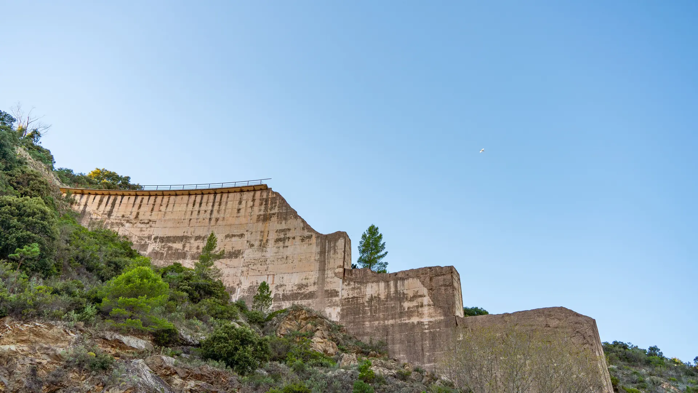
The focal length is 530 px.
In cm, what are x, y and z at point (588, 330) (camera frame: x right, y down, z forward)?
(1261, 705, 2775)

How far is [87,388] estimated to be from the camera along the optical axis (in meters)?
17.0

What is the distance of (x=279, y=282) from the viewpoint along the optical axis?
1489 inches

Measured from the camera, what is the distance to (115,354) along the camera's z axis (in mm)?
19281

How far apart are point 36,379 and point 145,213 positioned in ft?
94.4

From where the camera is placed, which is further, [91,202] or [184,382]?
[91,202]

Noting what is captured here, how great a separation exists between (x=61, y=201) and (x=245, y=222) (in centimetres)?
1329

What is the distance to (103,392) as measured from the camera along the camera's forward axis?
55.5ft

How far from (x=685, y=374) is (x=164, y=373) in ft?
119

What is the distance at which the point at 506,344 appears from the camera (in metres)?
23.1

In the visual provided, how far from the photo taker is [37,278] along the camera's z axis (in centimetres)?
2356

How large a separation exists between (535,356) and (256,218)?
81.4 feet

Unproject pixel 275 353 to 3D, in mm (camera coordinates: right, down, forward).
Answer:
(-3837, 8194, 27422)

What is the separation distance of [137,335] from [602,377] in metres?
20.8

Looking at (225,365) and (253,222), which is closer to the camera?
(225,365)

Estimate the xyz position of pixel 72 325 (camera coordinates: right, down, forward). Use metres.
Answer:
(-10.23, 4.78, 19.47)

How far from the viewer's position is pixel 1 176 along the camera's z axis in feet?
95.5

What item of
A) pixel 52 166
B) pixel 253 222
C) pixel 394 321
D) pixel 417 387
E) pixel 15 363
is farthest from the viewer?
pixel 52 166

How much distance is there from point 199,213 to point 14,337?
2566 cm

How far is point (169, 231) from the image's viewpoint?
4262 cm

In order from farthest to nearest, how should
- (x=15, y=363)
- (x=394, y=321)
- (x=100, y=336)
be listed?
(x=394, y=321) → (x=100, y=336) → (x=15, y=363)

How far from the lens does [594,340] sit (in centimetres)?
2748

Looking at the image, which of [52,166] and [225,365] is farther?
[52,166]
